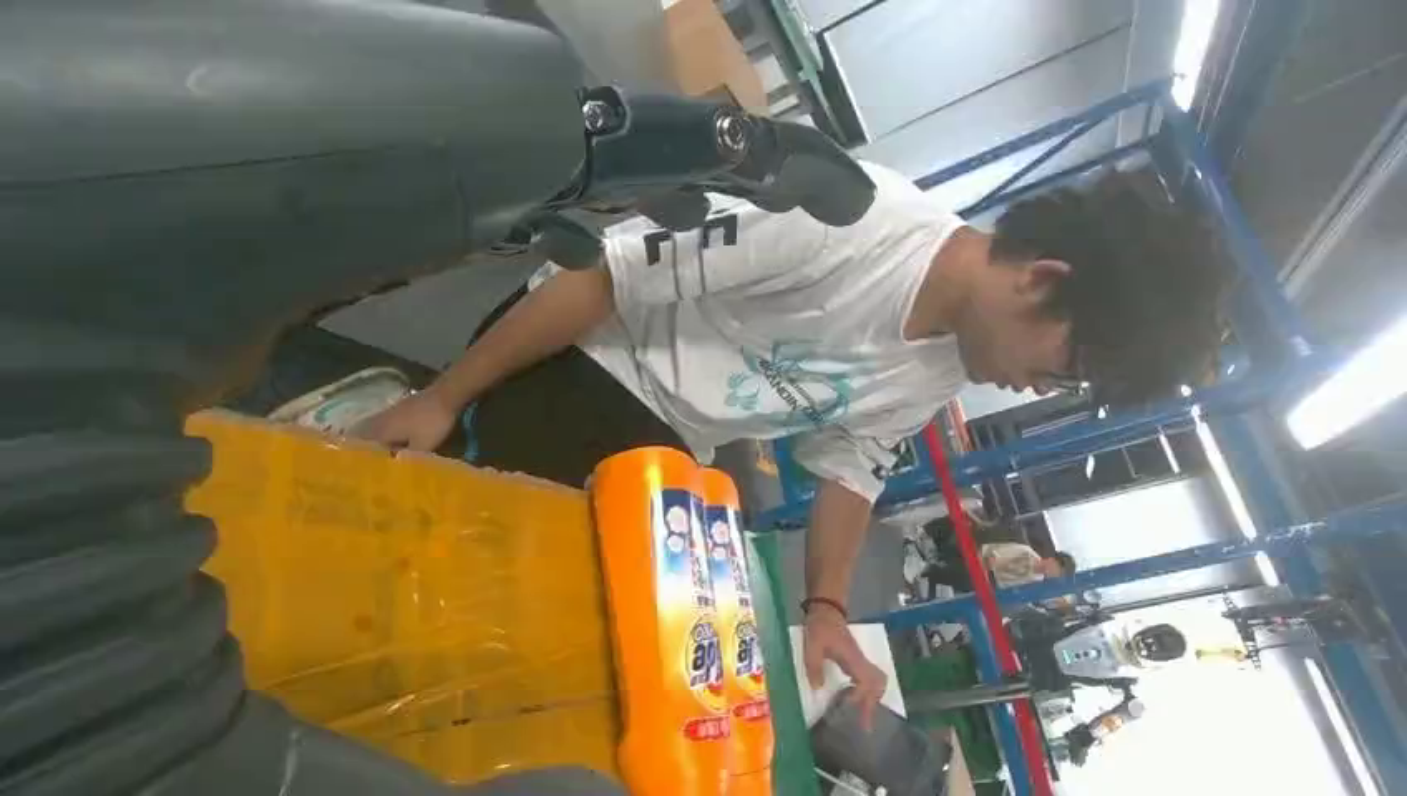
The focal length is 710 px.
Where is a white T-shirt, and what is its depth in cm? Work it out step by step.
Position in the image: (754, 344)
Endpoints: (612, 272), (956, 351)
Span in pixels = √((956 - 612)² + (351 - 272)²) = 353 px
Actual span ≈ 35.8 cm
Distance from the camera = focal length · actual span / span in pixels = 710 · 35.8 / 353 = 72.0 cm
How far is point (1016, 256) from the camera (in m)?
0.633
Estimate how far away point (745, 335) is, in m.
0.744
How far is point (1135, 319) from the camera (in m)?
0.578
